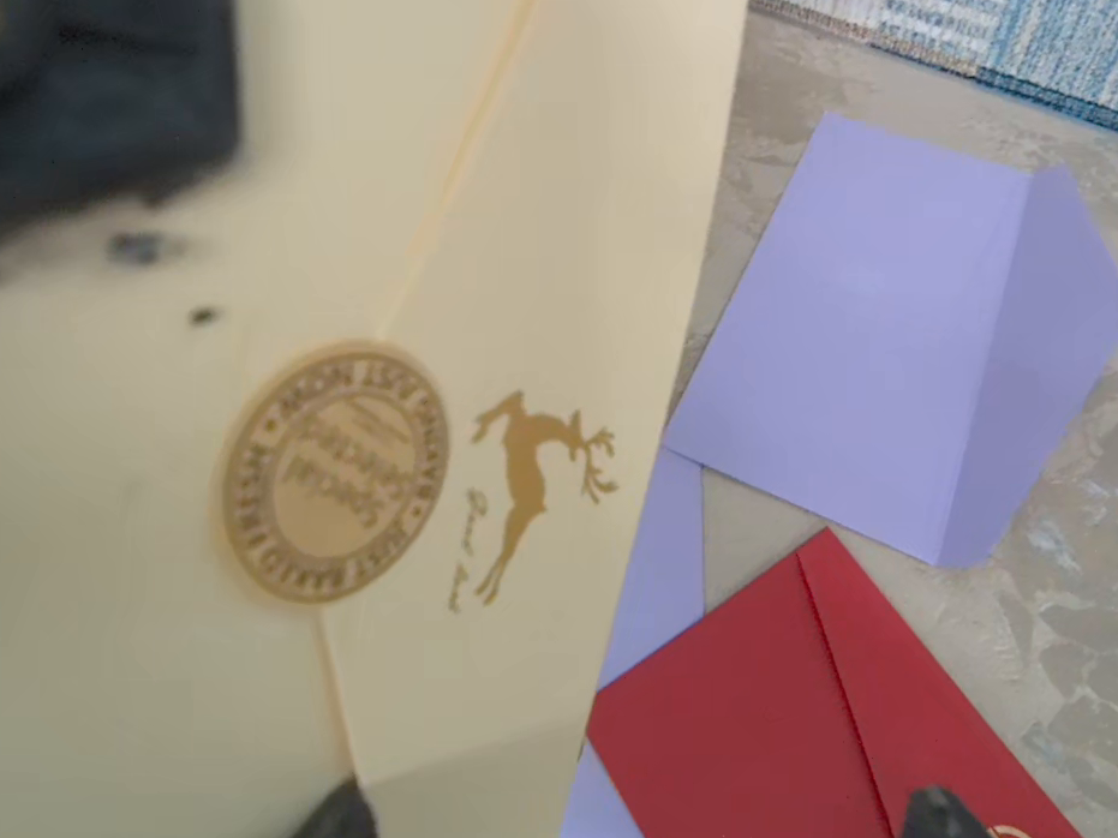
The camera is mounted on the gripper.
Input: Hey, how wide's the purple envelope at pixel (931, 312)? (in centimeters) Number only.
Output: 15.1
Input: Could you estimate how far the purple envelope at pixel (931, 312) is from the camera? (in centimeters) Number only.
Output: 36.6
